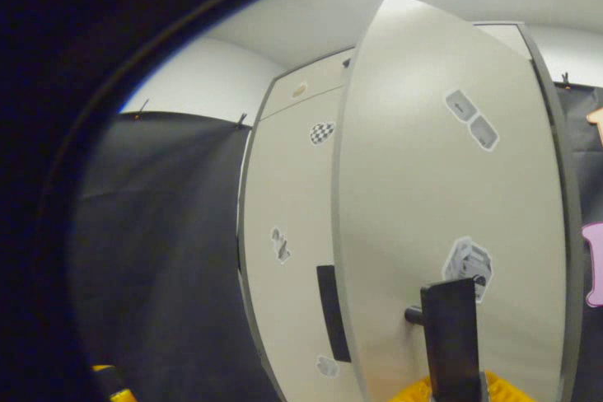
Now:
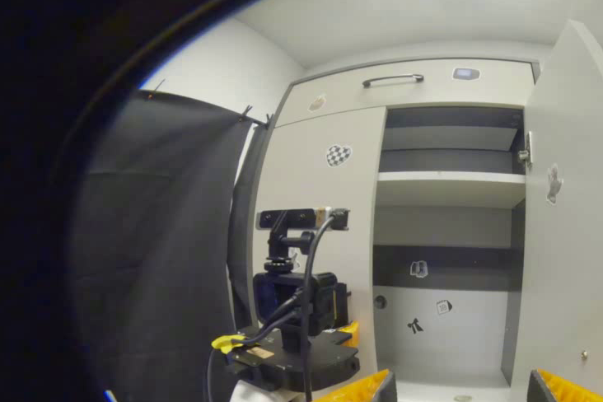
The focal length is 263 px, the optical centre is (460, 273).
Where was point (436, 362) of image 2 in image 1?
hidden
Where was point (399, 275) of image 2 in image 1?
hidden
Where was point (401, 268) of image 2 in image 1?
hidden
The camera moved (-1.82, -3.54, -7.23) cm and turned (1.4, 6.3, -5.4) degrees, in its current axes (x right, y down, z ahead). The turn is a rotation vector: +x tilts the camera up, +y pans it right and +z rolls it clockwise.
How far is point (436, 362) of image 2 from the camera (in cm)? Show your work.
Match in image 1: hidden, so can't triangulate
Depth by eye ≈ 76.6 cm
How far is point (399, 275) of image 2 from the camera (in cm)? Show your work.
Match in image 1: hidden, so can't triangulate
Depth by eye ≈ 73.8 cm
